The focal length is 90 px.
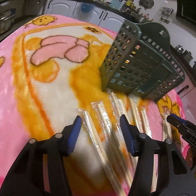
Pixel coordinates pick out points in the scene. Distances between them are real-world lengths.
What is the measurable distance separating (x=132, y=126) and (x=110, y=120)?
5.1 centimetres

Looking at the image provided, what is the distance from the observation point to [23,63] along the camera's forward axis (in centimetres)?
12.6

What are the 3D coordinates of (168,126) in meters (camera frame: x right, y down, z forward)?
(0.192, 0.079, 0.190)

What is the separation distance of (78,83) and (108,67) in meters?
0.058

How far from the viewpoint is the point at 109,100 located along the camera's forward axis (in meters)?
0.160

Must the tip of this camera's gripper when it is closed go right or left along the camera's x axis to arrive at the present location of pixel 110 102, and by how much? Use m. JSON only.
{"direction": "right", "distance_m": 0.019}

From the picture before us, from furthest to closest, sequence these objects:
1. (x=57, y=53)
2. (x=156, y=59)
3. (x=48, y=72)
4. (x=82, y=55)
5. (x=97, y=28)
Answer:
1. (x=97, y=28)
2. (x=82, y=55)
3. (x=57, y=53)
4. (x=48, y=72)
5. (x=156, y=59)

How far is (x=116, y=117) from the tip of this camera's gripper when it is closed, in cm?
3.3

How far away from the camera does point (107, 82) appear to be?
0.153 metres

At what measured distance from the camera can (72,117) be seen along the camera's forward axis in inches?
4.73

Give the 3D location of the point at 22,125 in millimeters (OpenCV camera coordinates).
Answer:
(-96, 35, 85)

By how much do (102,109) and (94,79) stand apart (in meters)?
0.063

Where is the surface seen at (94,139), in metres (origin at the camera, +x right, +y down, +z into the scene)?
(-0.004, 0.056, 0.115)

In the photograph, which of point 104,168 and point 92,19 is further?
point 92,19

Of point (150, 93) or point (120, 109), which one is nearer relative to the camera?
point (120, 109)

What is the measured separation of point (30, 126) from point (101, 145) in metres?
0.096

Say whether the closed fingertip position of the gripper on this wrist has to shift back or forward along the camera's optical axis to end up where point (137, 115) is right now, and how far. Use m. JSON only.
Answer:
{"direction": "forward", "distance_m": 0.033}

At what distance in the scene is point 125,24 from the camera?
112mm

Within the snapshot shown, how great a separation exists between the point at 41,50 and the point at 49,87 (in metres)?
0.109

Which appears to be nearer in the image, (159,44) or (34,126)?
(34,126)

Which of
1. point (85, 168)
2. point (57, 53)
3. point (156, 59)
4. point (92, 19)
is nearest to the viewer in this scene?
point (85, 168)

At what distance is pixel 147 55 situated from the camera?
107 mm

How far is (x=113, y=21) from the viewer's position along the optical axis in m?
0.944

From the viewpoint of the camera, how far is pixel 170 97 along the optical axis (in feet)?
0.986

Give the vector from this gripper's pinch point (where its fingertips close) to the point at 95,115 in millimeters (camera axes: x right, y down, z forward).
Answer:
(-5, -5, 4)

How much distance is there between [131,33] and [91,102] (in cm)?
11.8

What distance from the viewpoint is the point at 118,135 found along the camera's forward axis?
0.132 m
